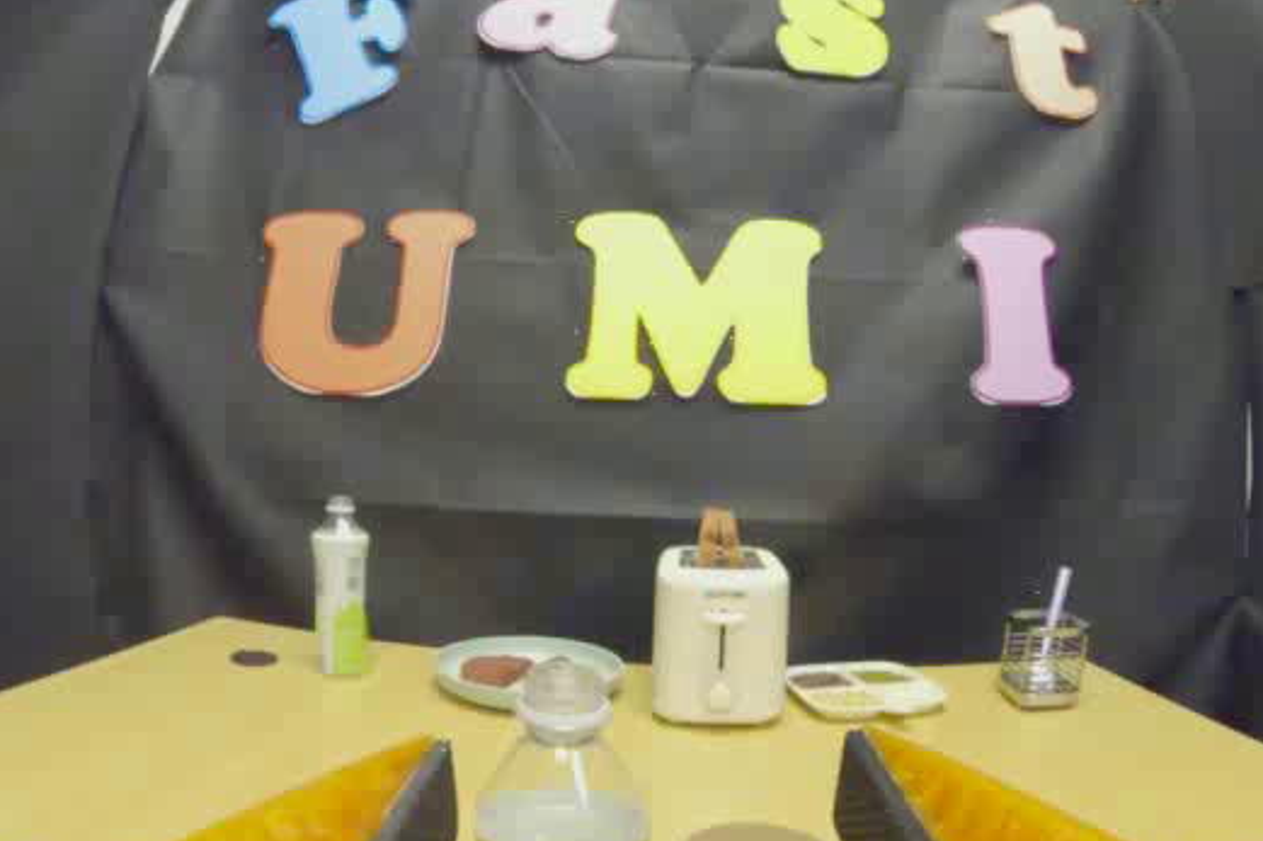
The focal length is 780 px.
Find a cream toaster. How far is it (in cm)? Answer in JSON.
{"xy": [721, 636], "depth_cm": 67.2}
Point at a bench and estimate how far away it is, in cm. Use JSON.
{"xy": [30, 788], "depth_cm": 34.7}
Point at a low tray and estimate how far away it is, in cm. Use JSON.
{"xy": [869, 687], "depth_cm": 74.7}
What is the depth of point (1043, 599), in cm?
96.7
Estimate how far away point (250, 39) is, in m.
1.05
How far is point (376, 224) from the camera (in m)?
1.06
